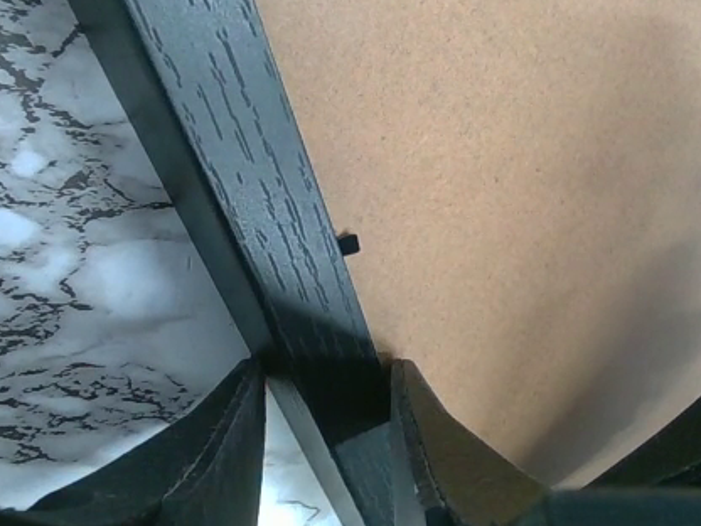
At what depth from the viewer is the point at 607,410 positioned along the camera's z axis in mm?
249

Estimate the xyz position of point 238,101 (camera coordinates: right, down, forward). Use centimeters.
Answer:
(-1.8, -2.6, 10.8)

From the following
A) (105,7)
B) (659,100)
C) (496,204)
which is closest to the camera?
(105,7)

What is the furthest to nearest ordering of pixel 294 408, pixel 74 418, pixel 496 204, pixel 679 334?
pixel 679 334 > pixel 496 204 > pixel 294 408 > pixel 74 418

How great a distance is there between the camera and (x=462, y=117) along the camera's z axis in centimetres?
15.8

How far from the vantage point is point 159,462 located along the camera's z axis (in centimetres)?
8.6

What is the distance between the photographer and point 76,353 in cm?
12.4

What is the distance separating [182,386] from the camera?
0.14 m

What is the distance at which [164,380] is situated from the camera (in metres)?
0.14

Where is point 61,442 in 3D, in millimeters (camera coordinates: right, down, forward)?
(-57, 36, 130)

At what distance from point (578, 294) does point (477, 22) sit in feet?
0.31

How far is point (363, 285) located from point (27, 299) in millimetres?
73

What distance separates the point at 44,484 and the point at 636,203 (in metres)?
0.18

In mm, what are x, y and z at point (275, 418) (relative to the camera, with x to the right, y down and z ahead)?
(-18, 38, 162)

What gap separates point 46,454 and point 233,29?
3.48 inches

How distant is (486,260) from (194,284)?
0.08 m

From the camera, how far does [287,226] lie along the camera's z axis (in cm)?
12.0

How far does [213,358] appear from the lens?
0.14 m

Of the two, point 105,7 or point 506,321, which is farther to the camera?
point 506,321

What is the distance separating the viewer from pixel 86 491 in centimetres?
7.5

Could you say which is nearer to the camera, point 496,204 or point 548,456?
point 496,204

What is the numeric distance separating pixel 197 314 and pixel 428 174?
0.06 meters
